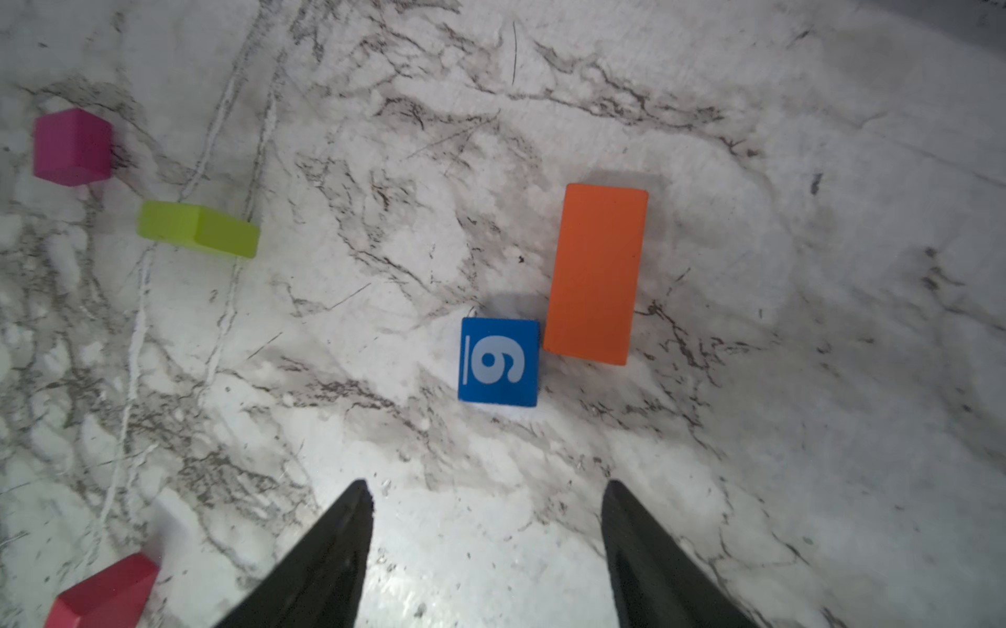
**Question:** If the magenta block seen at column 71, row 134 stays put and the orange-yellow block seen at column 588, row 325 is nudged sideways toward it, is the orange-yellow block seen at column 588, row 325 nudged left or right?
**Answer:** Left.

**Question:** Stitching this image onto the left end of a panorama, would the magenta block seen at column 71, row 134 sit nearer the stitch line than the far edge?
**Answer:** No.

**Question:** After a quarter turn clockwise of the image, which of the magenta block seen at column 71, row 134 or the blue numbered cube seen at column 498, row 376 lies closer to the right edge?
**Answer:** The magenta block.

